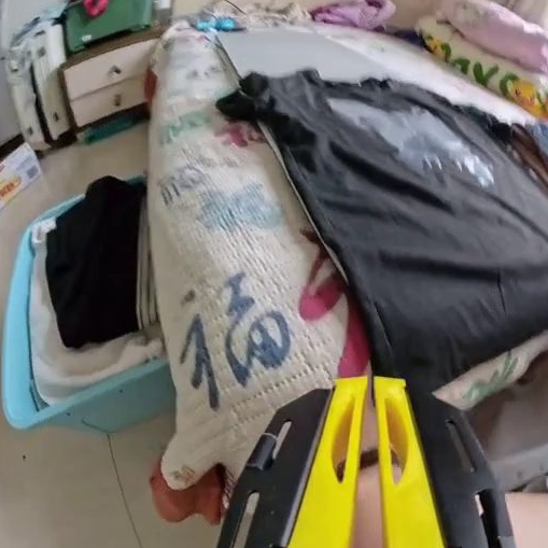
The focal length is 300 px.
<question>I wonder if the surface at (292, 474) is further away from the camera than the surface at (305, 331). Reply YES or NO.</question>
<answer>NO</answer>
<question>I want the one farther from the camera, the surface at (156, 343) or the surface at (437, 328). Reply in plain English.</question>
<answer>Ranking the surface at (156, 343) and the surface at (437, 328) by depth, the farther comes out as the surface at (156, 343).</answer>
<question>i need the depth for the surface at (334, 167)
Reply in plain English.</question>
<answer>The image puts the surface at (334, 167) at a depth of 42.6 centimeters.</answer>
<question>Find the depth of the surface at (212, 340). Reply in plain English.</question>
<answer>From the lens, the surface at (212, 340) is about 27.5 centimeters away.</answer>
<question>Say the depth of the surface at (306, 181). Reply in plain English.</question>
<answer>Measured from the camera, the surface at (306, 181) is 40.0 centimeters away.</answer>
